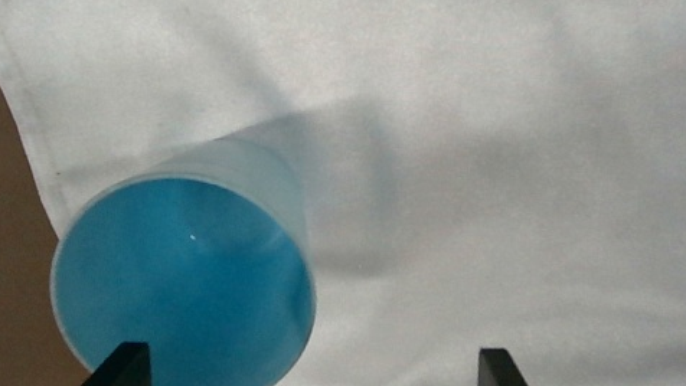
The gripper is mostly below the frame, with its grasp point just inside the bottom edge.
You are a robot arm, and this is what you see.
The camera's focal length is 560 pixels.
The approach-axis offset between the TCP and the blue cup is 6.8 centimeters.
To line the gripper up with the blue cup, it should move 5.9 centimeters to the left and 1.6 centimeters up.
